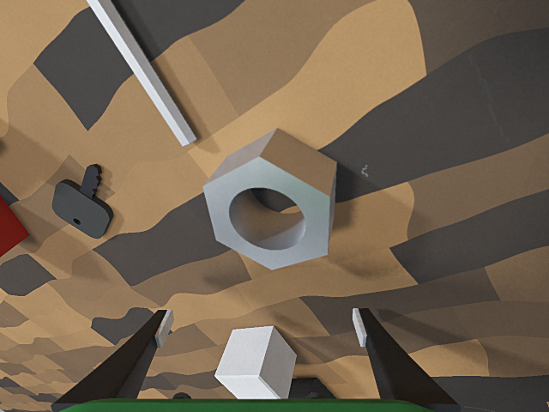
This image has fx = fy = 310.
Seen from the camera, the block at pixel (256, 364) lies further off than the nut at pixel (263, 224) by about 39 mm.
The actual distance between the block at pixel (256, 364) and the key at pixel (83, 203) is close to 112 mm.
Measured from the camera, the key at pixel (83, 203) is 141 mm away.
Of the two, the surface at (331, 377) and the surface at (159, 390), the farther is the surface at (159, 390).
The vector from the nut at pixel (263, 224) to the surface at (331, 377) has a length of 126 mm.
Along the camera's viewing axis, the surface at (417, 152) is 91 mm out.
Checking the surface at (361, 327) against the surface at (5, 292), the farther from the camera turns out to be the surface at (5, 292).
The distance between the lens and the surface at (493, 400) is 155 mm.
